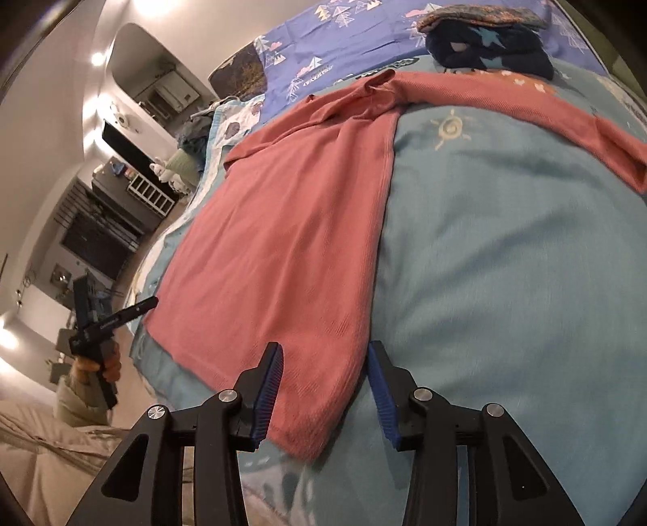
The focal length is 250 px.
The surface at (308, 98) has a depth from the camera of 41.4 centimetres.
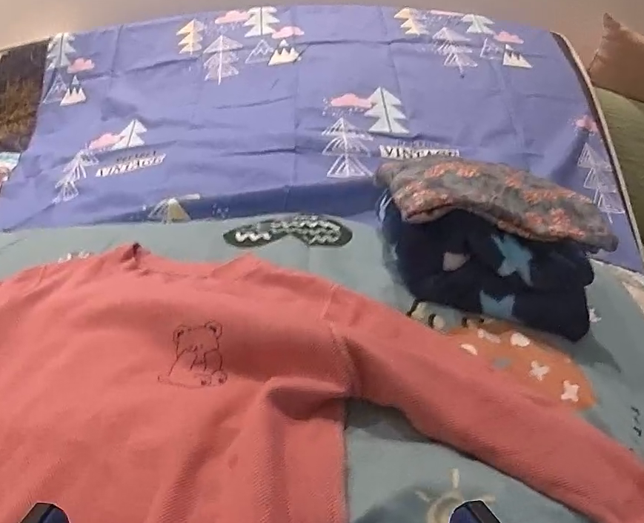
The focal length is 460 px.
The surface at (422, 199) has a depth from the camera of 37.8 centimetres.
